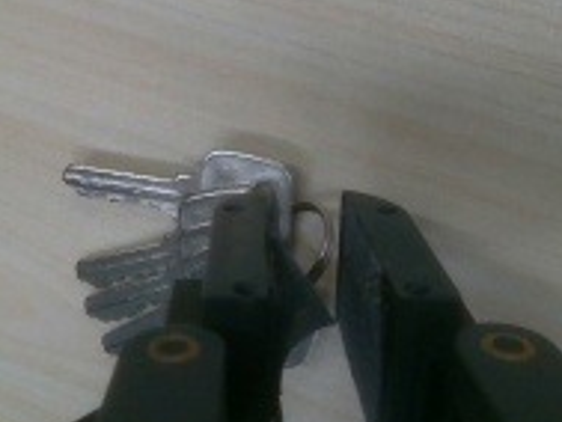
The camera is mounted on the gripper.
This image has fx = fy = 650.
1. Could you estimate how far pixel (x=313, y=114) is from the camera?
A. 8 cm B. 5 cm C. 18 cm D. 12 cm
D.
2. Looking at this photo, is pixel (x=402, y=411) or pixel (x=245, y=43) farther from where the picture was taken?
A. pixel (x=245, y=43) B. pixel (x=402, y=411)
A.
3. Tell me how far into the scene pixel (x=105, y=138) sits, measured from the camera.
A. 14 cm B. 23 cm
A.
